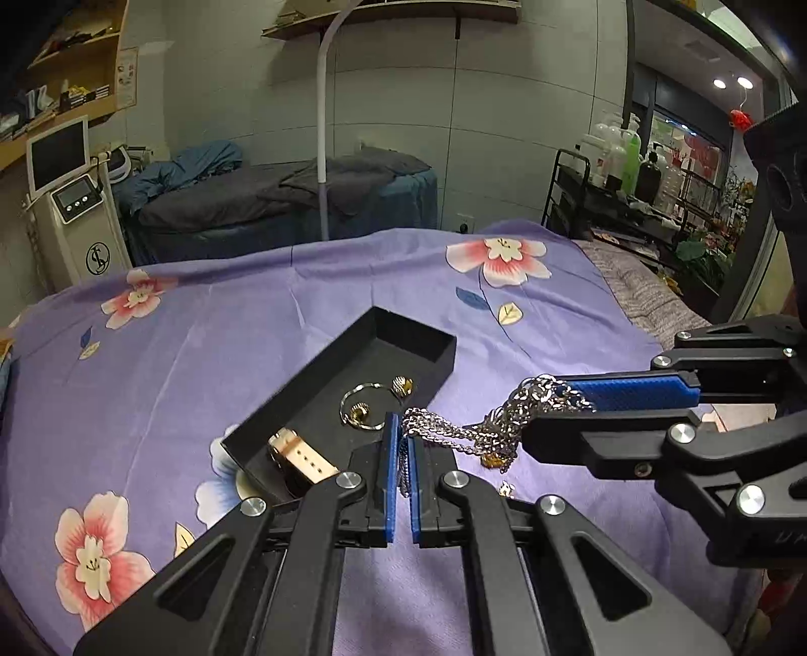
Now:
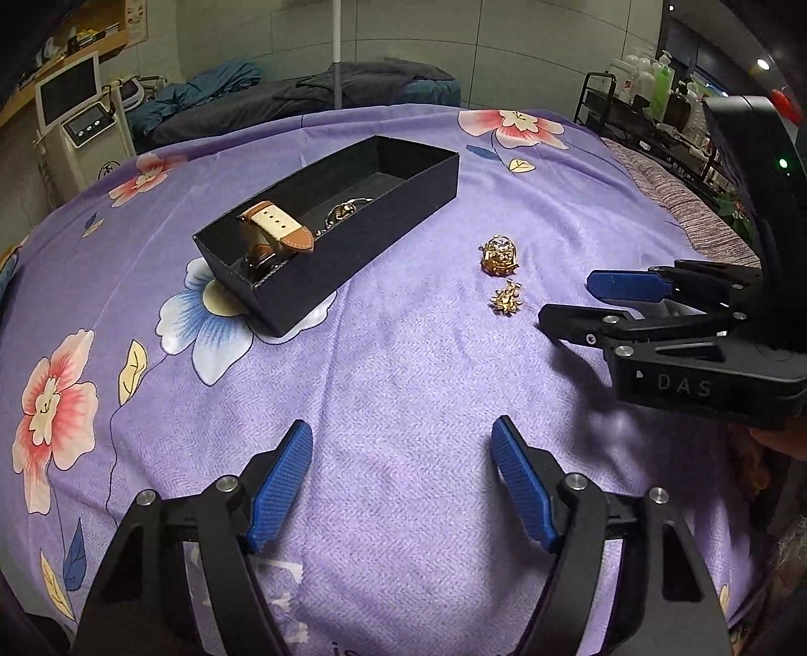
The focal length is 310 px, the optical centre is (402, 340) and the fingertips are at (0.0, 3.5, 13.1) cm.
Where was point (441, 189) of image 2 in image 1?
[441, 376]
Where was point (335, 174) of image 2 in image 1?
[338, 354]
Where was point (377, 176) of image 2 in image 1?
[377, 344]
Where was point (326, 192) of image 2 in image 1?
[331, 372]
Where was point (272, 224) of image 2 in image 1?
[308, 467]
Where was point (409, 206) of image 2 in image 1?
[414, 398]
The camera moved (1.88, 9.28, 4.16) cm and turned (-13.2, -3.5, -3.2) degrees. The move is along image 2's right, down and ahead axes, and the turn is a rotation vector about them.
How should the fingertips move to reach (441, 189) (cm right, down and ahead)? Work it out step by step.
Match in image 1: (441, 376)
Lens distortion: too large to triangulate
Estimated depth ≈ 22.7 cm
Right of the camera ≈ 3.1 cm
Down from the camera ≈ -12.2 cm
From the fingertips = (right, down, depth) − fingertips = (3.1, -12.2, 22.7) − (0.0, 3.5, 13.1) = (3.1, -15.7, 9.6) cm
Between the fingers? no
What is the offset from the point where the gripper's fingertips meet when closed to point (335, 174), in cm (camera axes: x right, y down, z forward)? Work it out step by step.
Match in image 1: (338, 354)
Lens distortion: too large to triangulate
Estimated depth ≈ 24.3 cm
Right of the camera ≈ -6.0 cm
Down from the camera ≈ -14.8 cm
From the fingertips = (right, down, depth) − fingertips = (-6.0, -14.8, 24.3) − (0.0, 3.5, 13.1) = (-6.0, -18.3, 11.2) cm
Between the fingers? no
